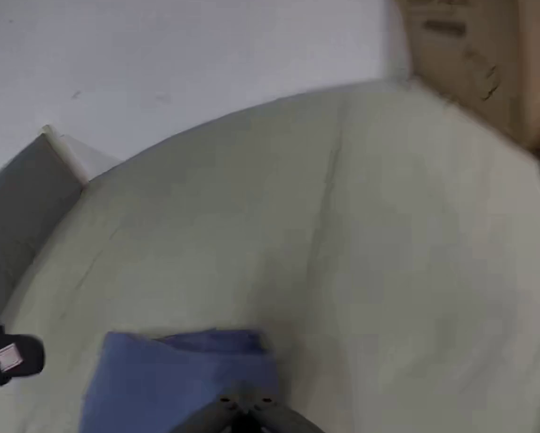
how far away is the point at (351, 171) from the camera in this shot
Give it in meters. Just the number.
0.457
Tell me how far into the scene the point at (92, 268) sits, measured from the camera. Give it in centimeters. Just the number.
48.8
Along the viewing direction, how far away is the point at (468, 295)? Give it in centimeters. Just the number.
22.6
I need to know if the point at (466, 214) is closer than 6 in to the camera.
No
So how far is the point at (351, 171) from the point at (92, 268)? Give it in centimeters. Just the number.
56.0
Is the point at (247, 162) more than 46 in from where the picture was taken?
No
